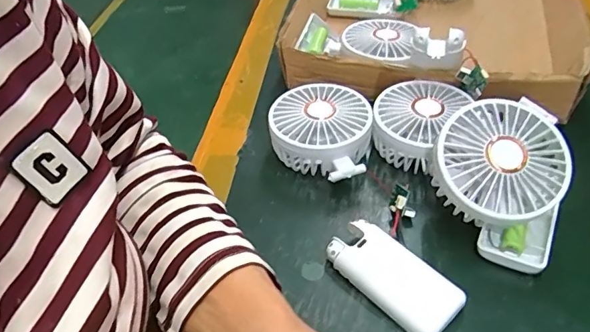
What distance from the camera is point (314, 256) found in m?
0.343

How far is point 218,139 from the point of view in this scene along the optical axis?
1.460ft

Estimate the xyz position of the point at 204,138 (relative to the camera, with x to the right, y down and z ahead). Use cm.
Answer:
(-8.5, -2.5, 44.0)

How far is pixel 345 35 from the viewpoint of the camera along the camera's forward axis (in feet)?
1.589

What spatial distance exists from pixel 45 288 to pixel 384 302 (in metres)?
0.203

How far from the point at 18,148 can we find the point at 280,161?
24.9 centimetres

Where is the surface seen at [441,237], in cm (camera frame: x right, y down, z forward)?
(10.9, 5.4, 34.9)

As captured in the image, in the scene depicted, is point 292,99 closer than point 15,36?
No

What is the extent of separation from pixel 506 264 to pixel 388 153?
0.131 meters

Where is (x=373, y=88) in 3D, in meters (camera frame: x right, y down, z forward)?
(0.075, -0.073, 0.449)

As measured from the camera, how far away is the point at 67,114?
0.204 metres

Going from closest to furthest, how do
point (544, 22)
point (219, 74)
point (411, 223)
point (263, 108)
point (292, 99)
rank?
point (411, 223) → point (292, 99) → point (263, 108) → point (544, 22) → point (219, 74)

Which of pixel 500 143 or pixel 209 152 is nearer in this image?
pixel 500 143

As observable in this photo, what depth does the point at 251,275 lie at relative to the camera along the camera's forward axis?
252 mm

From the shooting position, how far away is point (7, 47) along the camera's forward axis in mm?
187

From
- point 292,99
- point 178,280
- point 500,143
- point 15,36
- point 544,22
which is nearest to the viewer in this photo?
point 15,36

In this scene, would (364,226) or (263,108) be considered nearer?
(364,226)

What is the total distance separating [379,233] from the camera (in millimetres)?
334

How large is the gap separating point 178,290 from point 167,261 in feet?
0.066

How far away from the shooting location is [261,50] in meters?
0.567

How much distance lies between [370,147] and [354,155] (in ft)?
0.132

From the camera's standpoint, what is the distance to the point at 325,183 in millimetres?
399

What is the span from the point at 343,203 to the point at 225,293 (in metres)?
0.155
